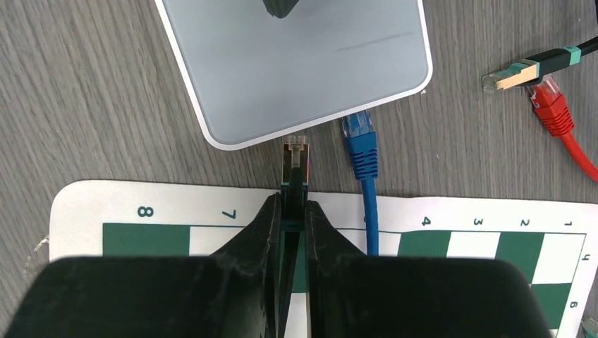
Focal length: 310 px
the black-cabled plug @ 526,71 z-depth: 15.4 centimetres.
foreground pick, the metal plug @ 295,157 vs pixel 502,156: The metal plug @ 295,157.
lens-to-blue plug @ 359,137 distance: 14.5 centimetres.
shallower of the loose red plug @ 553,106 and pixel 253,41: Pixel 253,41.
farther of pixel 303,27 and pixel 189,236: Pixel 189,236.
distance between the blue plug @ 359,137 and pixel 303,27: 5.5 centimetres.
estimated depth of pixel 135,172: 13.5 centimetres.
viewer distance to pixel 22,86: 11.9 centimetres.
